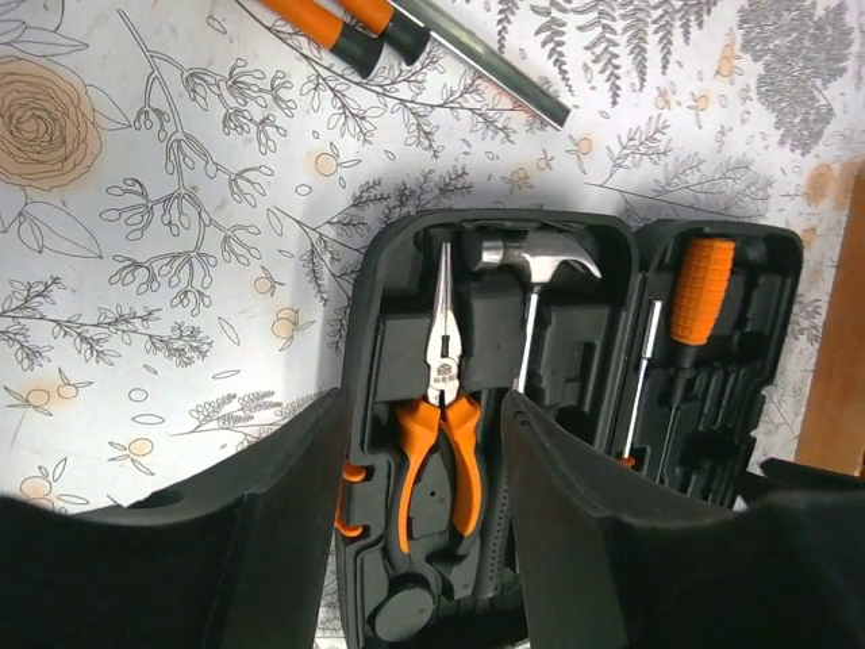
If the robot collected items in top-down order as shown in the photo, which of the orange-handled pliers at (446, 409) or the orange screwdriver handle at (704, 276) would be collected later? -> The orange-handled pliers
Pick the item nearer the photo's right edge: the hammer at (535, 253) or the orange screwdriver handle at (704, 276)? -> The orange screwdriver handle
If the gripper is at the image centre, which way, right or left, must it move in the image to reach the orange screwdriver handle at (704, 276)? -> Right
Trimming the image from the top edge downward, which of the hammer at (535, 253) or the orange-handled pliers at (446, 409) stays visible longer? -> The orange-handled pliers
